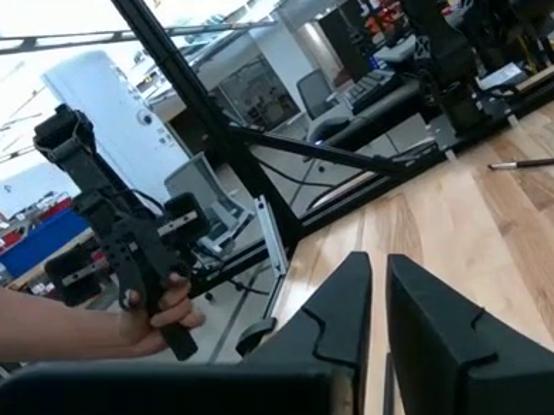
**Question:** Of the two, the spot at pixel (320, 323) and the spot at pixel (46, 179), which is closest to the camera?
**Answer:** the spot at pixel (320, 323)

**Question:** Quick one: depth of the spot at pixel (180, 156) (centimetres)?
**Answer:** around 382 centimeters

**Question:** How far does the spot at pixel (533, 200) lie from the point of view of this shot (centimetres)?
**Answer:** around 46 centimeters

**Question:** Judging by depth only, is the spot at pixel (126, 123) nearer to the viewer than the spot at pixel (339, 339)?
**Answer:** no

